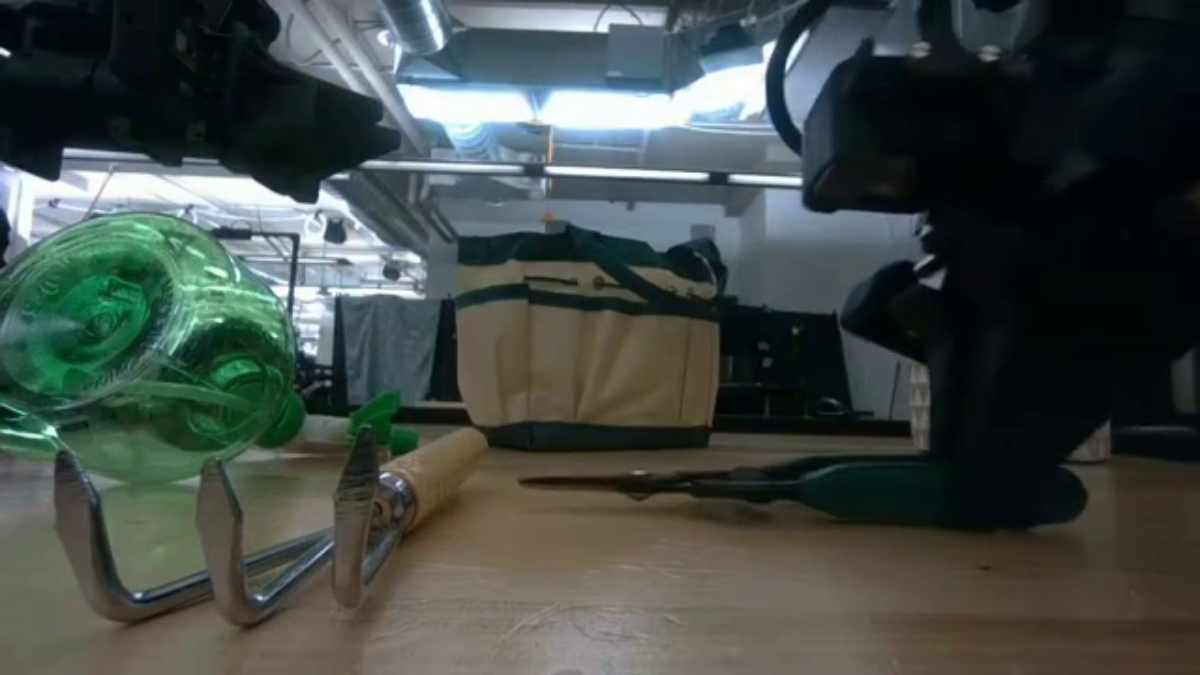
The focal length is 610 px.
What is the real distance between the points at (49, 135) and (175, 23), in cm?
14.5
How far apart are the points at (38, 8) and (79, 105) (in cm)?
6.4
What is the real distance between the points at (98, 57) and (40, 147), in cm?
6.9
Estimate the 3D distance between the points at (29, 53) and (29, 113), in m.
0.033
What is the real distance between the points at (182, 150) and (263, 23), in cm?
9.9
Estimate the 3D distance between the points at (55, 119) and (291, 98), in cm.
13.5
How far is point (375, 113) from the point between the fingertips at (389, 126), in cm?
2.3
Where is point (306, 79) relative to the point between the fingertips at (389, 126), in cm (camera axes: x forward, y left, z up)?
-3.5, 3.4, 1.4
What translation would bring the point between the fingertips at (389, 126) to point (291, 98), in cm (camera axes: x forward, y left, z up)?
-3.4, 4.3, 0.4
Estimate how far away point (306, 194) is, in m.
0.432
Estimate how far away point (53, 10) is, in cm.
34.7
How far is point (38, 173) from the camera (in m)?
0.364
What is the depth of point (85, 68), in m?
0.339
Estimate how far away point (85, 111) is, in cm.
34.2
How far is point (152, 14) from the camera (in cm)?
27.8
